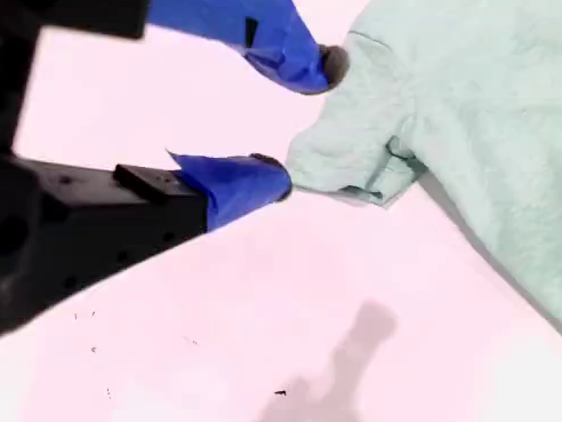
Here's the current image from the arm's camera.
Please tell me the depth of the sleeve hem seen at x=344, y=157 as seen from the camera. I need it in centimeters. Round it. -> 19cm.
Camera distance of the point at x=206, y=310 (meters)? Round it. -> 0.22m.
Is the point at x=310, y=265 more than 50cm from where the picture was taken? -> No.
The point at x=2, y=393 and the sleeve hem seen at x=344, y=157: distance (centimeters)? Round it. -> 29cm.
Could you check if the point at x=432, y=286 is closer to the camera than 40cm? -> Yes.
